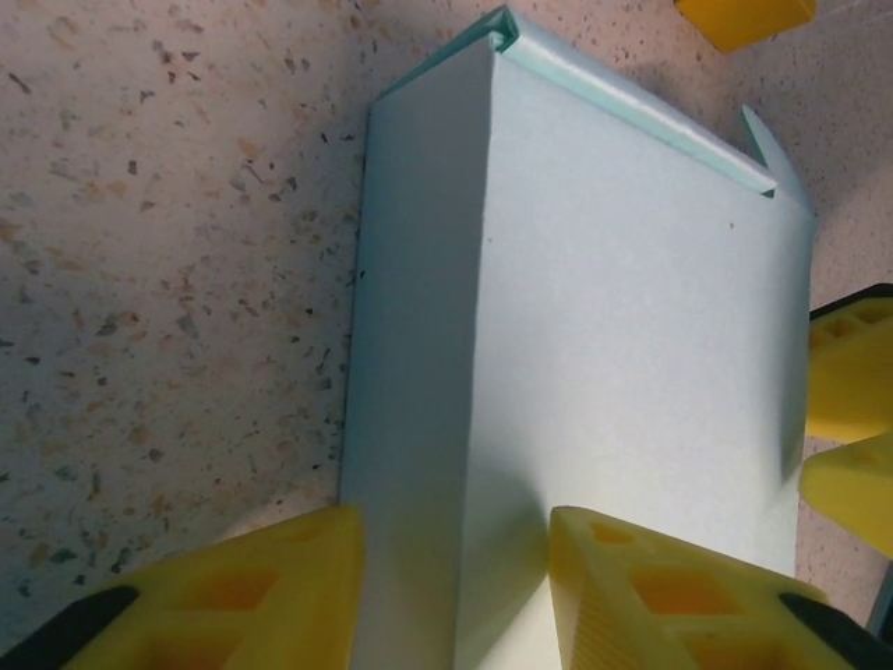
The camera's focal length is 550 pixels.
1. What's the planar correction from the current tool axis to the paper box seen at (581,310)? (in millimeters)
Right 22 mm; up 33 mm
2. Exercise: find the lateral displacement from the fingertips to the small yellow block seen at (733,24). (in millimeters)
Right 100 mm
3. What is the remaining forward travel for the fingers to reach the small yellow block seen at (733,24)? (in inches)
6.3 in
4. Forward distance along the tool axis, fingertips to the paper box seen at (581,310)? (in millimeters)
21 mm
